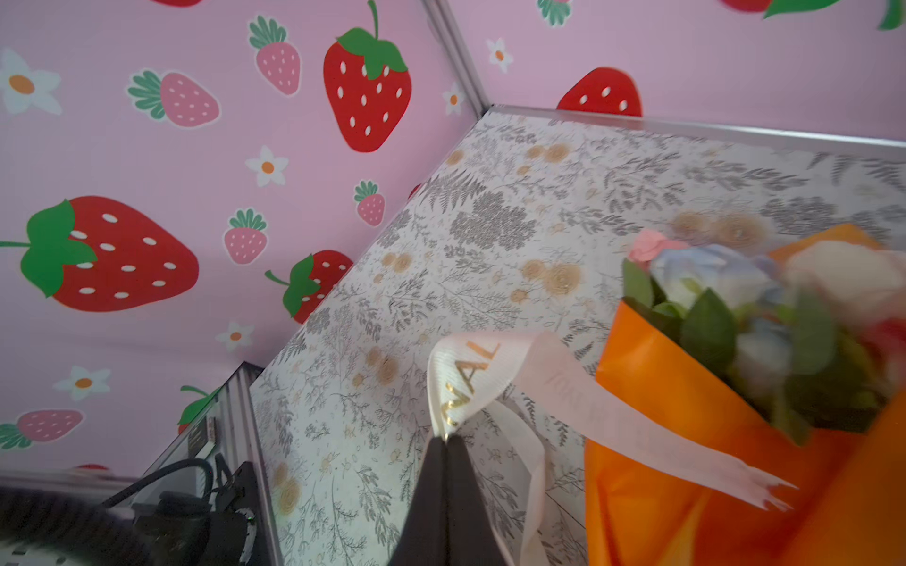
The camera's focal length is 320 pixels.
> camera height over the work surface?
34.2 cm
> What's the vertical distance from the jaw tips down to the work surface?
25.0 cm
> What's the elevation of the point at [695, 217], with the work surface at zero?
0.0 cm
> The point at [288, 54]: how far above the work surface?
28.6 cm
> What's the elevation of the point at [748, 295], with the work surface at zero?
6.8 cm
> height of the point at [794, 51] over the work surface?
6.9 cm
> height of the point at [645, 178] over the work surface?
0.0 cm
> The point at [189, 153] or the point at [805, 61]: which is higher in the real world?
the point at [189, 153]
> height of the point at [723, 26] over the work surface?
9.6 cm
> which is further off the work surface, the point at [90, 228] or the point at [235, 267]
the point at [90, 228]
